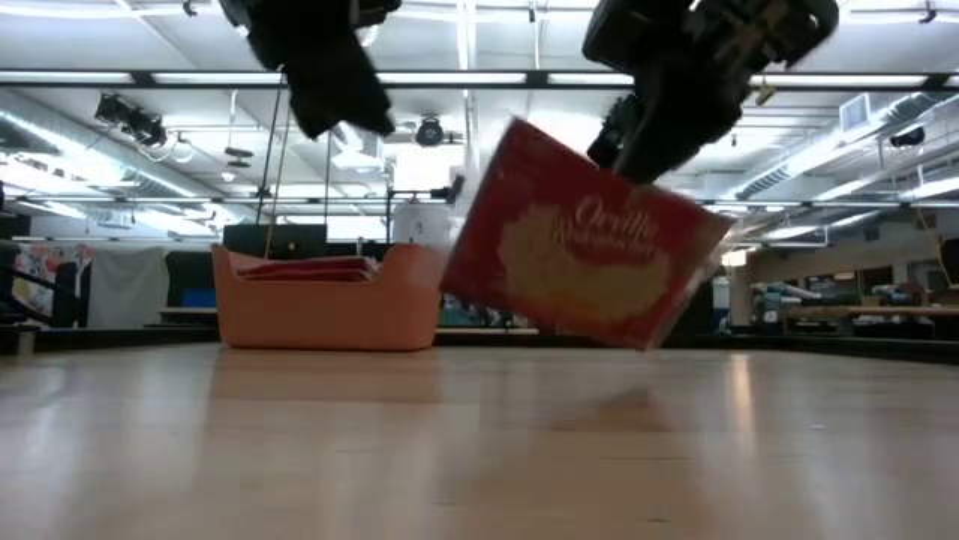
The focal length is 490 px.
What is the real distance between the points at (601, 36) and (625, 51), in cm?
2.0
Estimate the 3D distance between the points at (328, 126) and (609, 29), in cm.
22.2
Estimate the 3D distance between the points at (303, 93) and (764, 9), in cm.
26.9
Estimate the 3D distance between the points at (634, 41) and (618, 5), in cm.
3.0
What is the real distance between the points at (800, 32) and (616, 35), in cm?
10.7
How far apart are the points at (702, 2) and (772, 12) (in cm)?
3.4
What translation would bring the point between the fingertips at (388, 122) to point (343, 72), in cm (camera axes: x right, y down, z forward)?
-2.3, -2.3, -1.8
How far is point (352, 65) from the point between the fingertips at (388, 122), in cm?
3.7
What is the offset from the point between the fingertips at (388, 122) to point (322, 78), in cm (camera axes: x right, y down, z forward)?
-3.5, -2.1, -1.6
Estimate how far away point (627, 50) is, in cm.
33.0
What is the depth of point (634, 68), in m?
0.341
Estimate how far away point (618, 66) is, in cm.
34.5
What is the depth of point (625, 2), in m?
0.301
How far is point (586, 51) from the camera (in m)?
0.341
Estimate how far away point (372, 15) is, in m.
0.363
